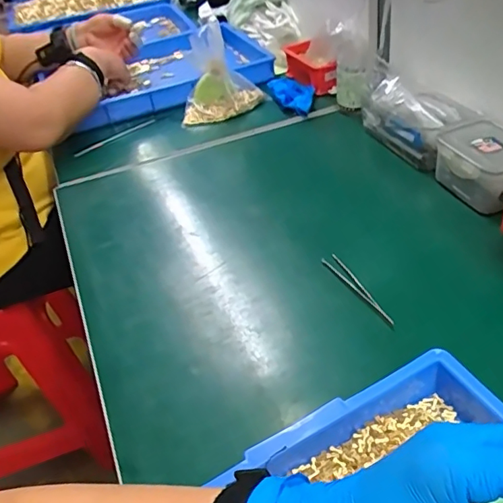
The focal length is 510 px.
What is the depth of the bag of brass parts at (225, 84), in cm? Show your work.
Opposite edges: (213, 15), (213, 123)
Real size: about 18.9 cm
Size in pixels = 123 - 15 = 108 px
Distance from the camera = focal length * real size / size in pixels = 510 * 18.9 / 108 = 89.2 cm
